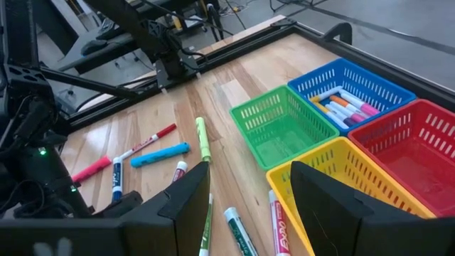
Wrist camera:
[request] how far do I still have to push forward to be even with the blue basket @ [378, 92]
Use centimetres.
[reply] approx. 25.7 centimetres
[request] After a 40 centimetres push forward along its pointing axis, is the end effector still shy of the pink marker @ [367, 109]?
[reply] no
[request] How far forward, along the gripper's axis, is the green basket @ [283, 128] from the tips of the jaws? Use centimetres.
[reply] approx. 29.1 centimetres
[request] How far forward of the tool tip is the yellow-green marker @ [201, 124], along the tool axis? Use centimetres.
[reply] approx. 34.6 centimetres
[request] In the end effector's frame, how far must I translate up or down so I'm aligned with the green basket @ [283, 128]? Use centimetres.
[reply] down by 8.7 centimetres
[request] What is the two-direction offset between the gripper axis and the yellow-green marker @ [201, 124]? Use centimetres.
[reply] left by 6.6 centimetres / down by 9.8 centimetres
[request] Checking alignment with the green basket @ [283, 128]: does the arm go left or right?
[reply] right
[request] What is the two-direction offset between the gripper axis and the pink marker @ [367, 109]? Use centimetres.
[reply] right by 20.5 centimetres / down by 4.0 centimetres
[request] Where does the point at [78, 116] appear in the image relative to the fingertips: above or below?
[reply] above
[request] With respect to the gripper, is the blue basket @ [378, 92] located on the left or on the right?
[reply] right
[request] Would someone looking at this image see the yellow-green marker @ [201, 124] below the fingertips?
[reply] no
